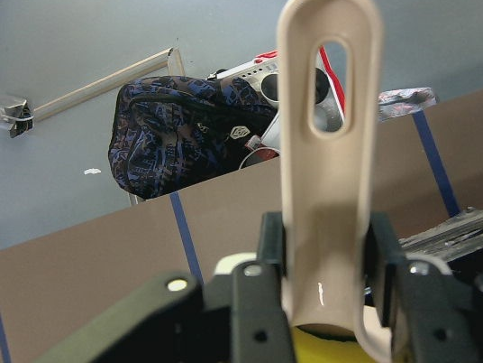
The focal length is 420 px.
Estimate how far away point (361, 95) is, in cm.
13.2
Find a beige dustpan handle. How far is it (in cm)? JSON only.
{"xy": [325, 166], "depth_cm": 14.6}
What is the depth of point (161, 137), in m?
1.046
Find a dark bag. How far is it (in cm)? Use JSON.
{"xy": [183, 130], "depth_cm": 104.7}
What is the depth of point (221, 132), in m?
1.106
